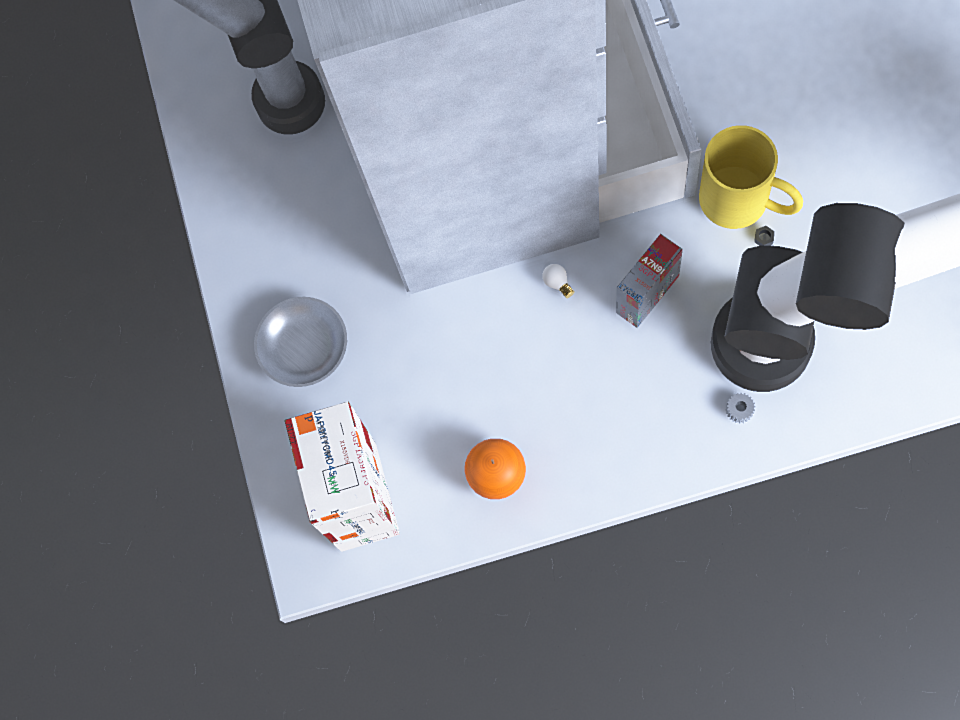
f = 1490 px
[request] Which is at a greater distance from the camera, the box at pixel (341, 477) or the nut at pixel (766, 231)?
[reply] My answer is the nut.
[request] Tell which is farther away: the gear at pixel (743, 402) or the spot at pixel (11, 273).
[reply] The spot at pixel (11, 273), I'd say.
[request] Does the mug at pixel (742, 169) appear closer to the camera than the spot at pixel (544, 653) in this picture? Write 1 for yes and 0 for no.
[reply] 1
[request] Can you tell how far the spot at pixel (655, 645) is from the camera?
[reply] Estimated at 2.26 m.
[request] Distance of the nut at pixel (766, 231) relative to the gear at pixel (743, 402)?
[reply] Best guess: 0.19 m.
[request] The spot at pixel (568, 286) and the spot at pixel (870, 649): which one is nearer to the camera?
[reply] The spot at pixel (568, 286) is nearer.
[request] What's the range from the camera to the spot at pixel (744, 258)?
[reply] 1.41 m.
